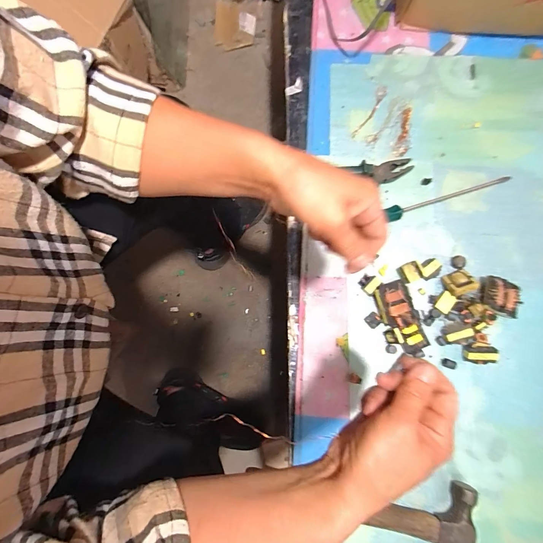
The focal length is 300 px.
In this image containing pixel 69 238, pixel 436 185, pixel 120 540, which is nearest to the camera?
pixel 120 540

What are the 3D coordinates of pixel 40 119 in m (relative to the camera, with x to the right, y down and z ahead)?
(-0.163, -0.107, 0.213)

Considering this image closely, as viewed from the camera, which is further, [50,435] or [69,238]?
[69,238]

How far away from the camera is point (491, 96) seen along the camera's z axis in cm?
52.8

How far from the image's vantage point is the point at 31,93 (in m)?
0.202

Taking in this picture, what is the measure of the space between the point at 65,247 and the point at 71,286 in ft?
0.116

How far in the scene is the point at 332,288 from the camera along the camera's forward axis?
18.56 inches

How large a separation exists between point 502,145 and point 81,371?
67.8cm

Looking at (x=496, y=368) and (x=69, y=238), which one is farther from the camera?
(x=496, y=368)

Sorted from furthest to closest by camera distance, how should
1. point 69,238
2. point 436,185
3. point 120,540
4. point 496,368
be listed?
1. point 436,185
2. point 496,368
3. point 69,238
4. point 120,540

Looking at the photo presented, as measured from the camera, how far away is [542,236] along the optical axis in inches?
19.08

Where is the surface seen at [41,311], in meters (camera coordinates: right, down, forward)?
(-0.171, 0.030, 0.225)

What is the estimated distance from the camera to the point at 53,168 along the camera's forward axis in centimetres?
24.8

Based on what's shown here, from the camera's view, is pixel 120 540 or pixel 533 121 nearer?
pixel 120 540

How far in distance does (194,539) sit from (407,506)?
1.082 ft

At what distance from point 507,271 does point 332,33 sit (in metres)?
0.513

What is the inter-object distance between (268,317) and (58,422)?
0.540 metres

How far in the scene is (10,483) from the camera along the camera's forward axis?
0.648 feet

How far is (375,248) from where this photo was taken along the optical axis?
0.267 metres

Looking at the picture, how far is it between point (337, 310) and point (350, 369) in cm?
8.7

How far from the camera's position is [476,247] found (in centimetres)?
47.8

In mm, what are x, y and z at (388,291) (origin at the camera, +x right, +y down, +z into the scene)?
(171, 30, 443)

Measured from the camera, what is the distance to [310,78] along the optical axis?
53.4 centimetres
